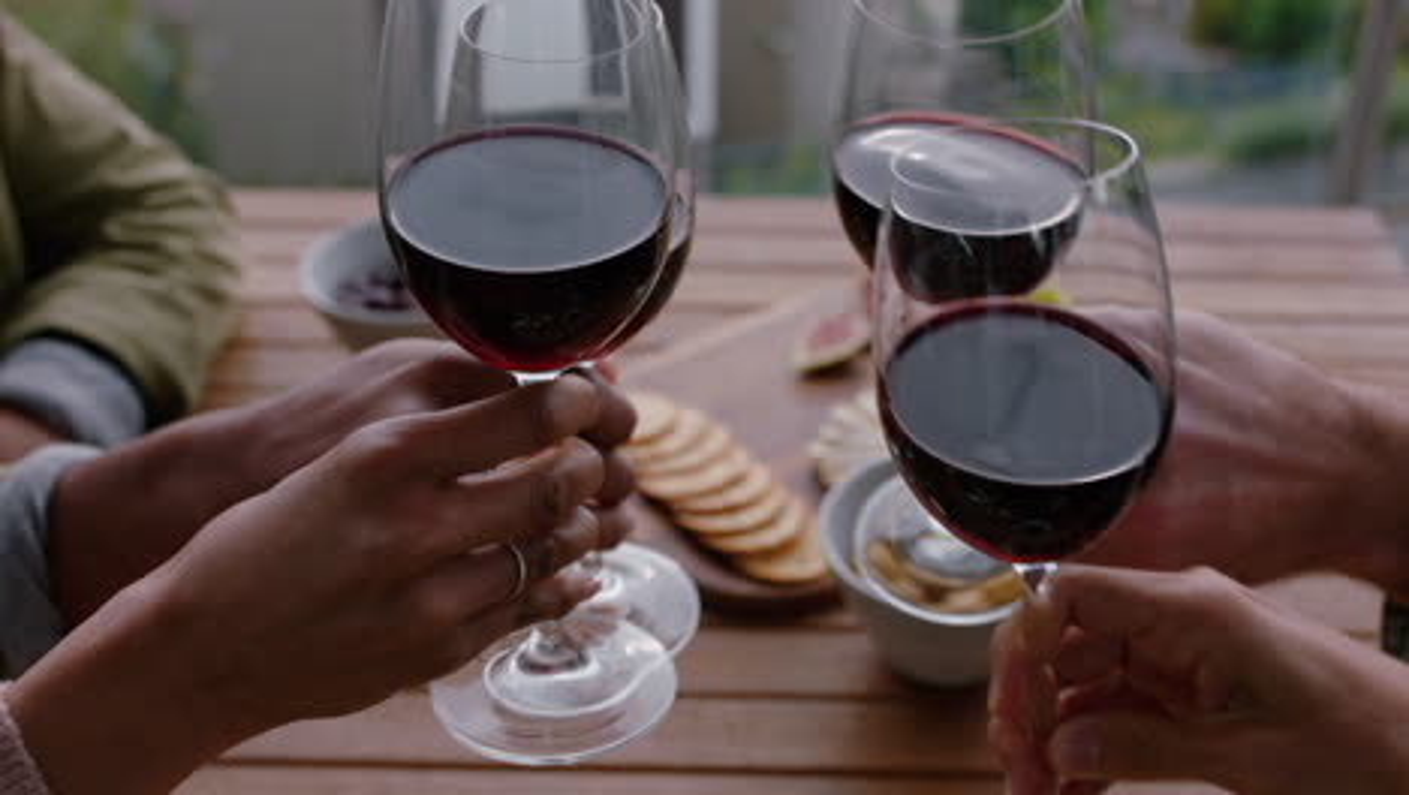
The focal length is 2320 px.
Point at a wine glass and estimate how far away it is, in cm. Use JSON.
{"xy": [1016, 356], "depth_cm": 70.1}
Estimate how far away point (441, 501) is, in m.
0.735
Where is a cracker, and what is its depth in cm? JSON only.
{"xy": [739, 516], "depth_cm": 93.2}
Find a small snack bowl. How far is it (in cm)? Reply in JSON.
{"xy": [895, 615], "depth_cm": 83.4}
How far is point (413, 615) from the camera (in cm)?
73.8
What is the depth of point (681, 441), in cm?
97.1
